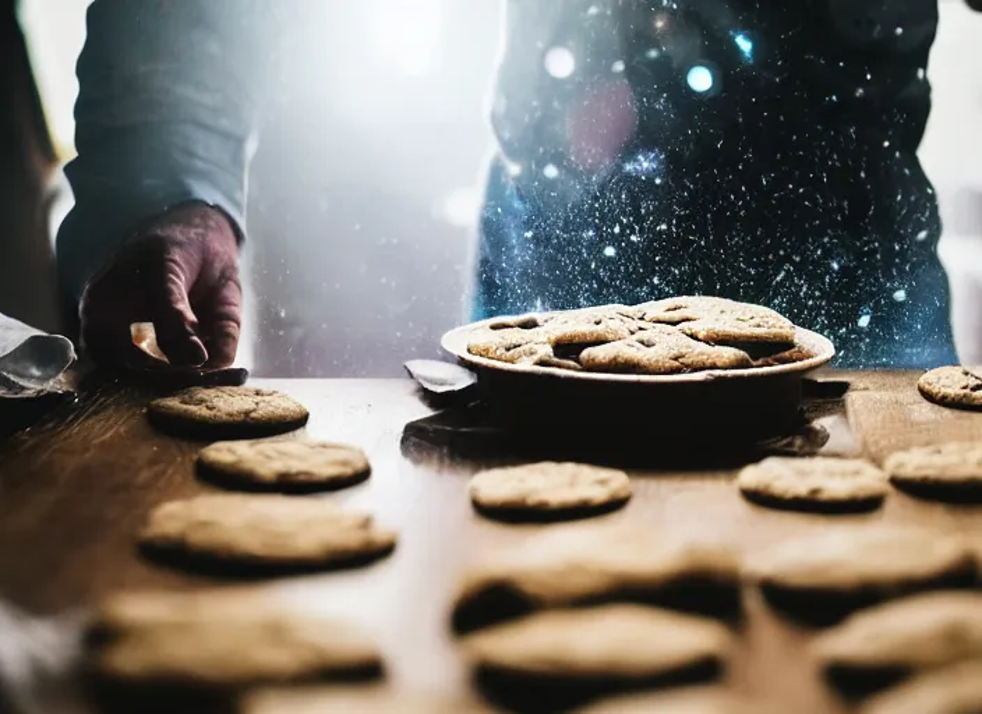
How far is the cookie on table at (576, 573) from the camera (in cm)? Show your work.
Edges: (456, 587), (737, 567)
Physical size ≈ 10.9 cm
Size in pixels = √((737 − 456)² + (587 − 567)²) = 282 px
Focal length ≈ 1420 px
Depth = focal length × physical size / size in pixels = 1420 × 10.9 / 282 = 54.9 cm
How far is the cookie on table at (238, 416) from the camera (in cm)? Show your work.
Edges: (147, 412), (309, 412)
Physical size ≈ 8.9 cm
Size in pixels = 309 − 147 = 162 px
Depth = focal length × physical size / size in pixels = 1420 × 8.9 / 162 = 78.0 cm
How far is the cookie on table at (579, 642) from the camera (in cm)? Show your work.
Edges: (463, 642), (730, 642)
Physical size ≈ 9.6 cm
Size in pixels = 730 − 463 = 267 px
Depth = focal length × physical size / size in pixels = 1420 × 9.6 / 267 = 51.1 cm
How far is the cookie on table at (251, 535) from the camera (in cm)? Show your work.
Edges: (142, 526), (397, 542)
Physical size ≈ 10.6 cm
Size in pixels = √((397 − 142)² + (542 − 526)²) = 256 px
Depth = focal length × physical size / size in pixels = 1420 × 10.6 / 256 = 58.8 cm
